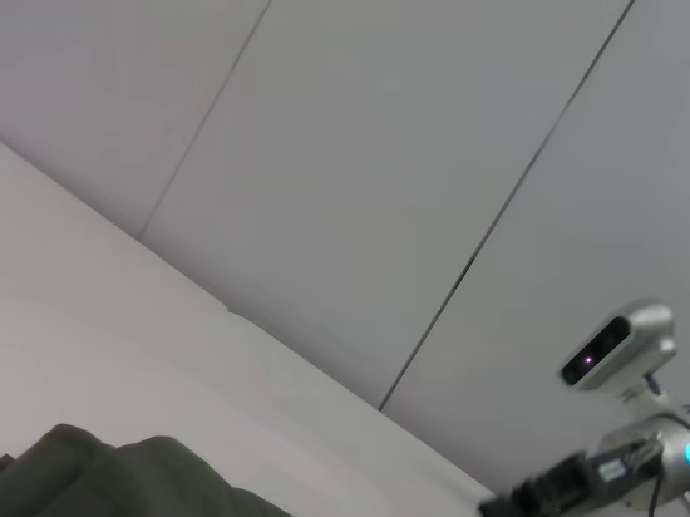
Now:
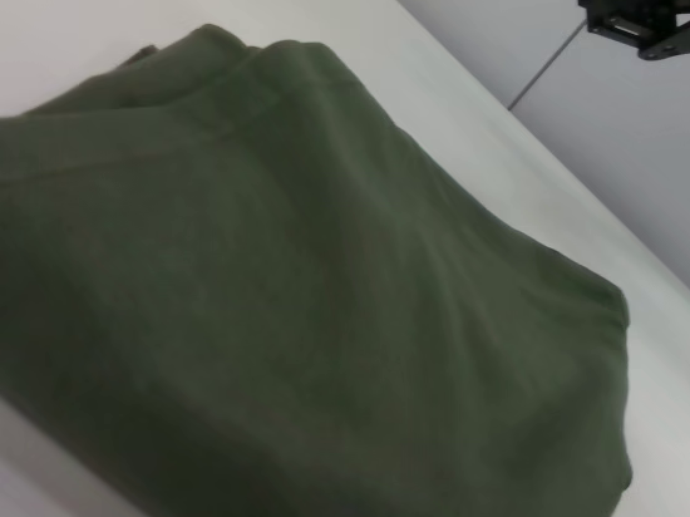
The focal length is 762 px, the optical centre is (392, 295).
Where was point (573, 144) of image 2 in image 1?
[443, 426]
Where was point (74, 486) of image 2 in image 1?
out of view
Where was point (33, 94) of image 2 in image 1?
out of view
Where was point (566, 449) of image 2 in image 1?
out of view
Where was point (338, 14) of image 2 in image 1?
[200, 359]
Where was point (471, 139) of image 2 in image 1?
[339, 449]
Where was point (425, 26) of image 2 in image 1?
[291, 343]
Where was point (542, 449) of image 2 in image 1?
out of view
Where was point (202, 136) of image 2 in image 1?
out of view
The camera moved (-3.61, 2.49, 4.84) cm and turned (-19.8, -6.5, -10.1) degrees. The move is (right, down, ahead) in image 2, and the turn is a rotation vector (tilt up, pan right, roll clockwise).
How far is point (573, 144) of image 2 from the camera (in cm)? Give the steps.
Match in image 1: (443, 426)
Lens distortion: small
Without the rotation = (443, 426) rotated by (19.8, 6.5, 10.1) degrees = (531, 176)
Shift in x = 531 − 573 = -42 px
Pixels from centre = 531 − 392 = 139 px
Depth = (focal length × move right − pixels from centre × move ahead) ÷ shift = (762 × (-3.61) − 139 × 4.84) ÷ (-42) = (-2750.82 − 672.76) ÷ (-42) = -3423.58 ÷ (-42) = 81.5 cm
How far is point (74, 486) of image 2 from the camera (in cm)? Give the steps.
Match in image 1: out of view, so can't triangulate
Depth ≈ 17.2 cm
